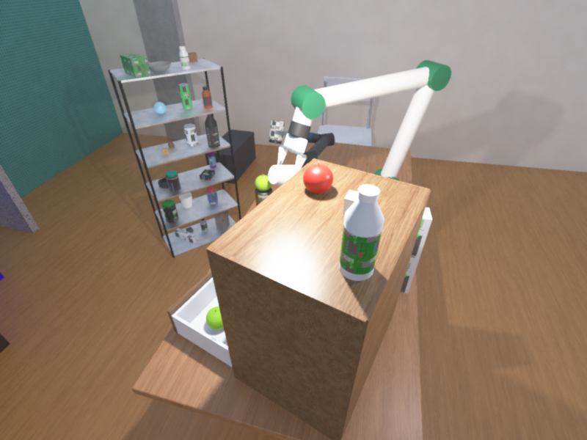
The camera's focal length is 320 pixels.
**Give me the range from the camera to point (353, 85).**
Estimated at 105.2 cm.

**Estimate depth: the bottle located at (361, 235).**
Close to 47.9 cm.

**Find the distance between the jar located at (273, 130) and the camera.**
Estimated at 178.8 cm.

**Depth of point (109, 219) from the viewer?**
248.9 cm from the camera.

